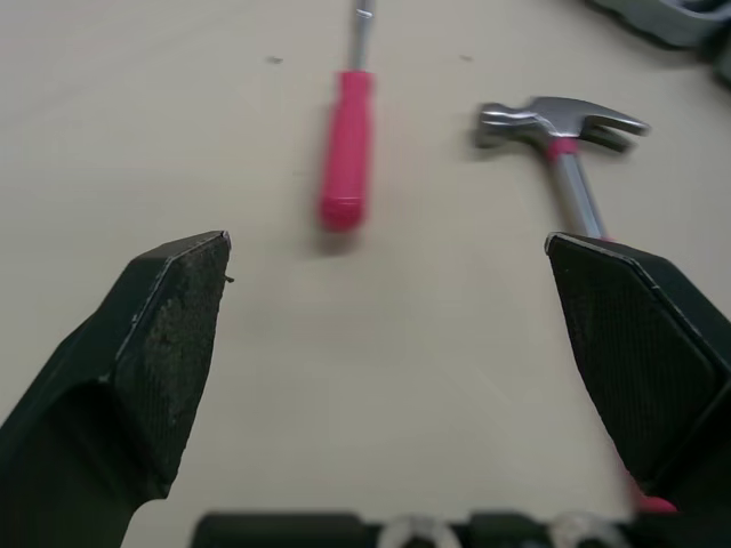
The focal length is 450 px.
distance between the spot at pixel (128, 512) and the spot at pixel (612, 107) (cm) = 27
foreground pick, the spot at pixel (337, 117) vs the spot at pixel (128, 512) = spot at pixel (128, 512)
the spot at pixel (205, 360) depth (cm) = 8
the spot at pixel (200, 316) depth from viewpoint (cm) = 8
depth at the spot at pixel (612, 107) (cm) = 24
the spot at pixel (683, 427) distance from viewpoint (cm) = 6
